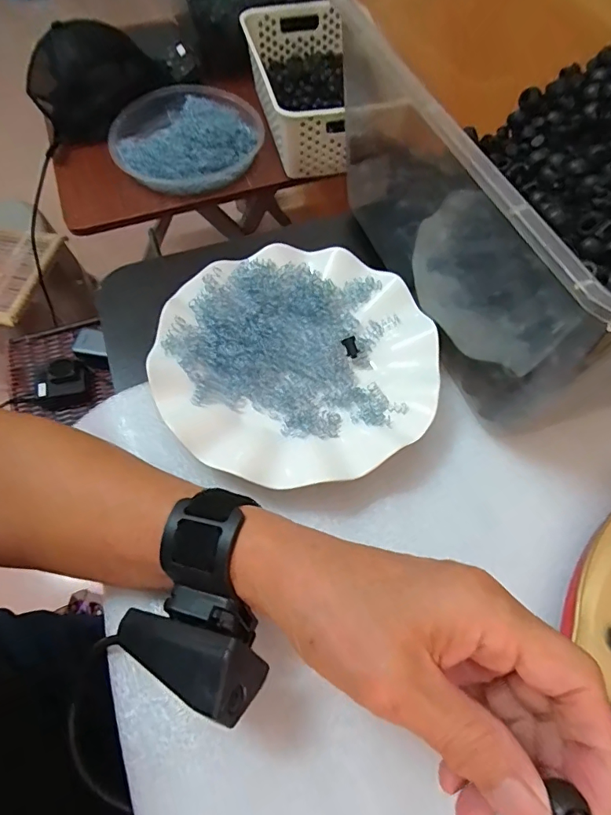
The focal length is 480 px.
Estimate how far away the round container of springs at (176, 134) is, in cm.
75.3
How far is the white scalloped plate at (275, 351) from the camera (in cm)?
31.8
